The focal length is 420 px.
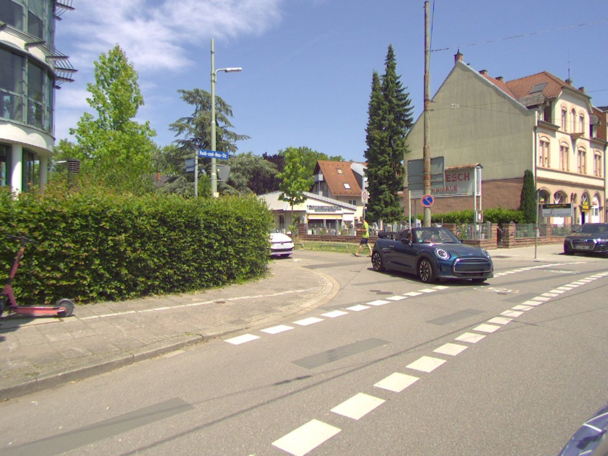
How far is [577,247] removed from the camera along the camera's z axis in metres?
22.7

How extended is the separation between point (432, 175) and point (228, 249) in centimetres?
1451

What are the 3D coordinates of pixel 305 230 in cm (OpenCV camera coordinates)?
(4, 16, 3319)

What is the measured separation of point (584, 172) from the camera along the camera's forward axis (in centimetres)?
4186

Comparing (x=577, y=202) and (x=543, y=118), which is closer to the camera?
(x=543, y=118)

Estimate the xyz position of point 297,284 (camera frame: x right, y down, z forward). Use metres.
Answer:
(-0.18, 1.27, 9.97)

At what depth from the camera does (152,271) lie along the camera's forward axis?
8.03 m

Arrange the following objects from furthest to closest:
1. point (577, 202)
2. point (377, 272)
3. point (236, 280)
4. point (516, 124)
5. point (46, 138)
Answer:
point (577, 202), point (516, 124), point (46, 138), point (377, 272), point (236, 280)

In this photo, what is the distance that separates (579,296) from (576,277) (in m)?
4.06

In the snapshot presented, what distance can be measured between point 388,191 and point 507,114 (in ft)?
40.1

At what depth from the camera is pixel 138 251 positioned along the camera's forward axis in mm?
7414

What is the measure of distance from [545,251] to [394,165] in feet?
70.7

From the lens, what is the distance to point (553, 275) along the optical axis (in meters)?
13.0

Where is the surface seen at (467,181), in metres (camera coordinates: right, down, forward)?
(9.21, -2.55, 25.15)

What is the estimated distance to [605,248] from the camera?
869 inches

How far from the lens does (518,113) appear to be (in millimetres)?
36780

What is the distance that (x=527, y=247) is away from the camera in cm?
2627

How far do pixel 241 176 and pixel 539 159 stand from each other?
1753 inches

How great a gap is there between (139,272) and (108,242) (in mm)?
931

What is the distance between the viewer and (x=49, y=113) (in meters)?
15.7

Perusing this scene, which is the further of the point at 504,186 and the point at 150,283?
the point at 504,186

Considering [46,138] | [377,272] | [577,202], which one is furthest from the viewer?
[577,202]

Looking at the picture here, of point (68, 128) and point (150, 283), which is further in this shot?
point (68, 128)
